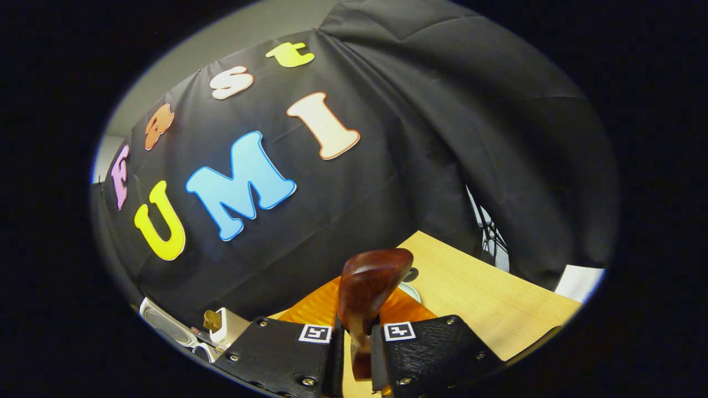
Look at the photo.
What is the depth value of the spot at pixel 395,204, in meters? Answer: Approx. 0.645 m.
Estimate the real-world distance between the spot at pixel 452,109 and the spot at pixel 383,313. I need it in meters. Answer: Approx. 0.667 m.
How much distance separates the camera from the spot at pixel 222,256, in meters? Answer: Approx. 0.470 m.
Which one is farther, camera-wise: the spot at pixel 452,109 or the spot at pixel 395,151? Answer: The spot at pixel 395,151.
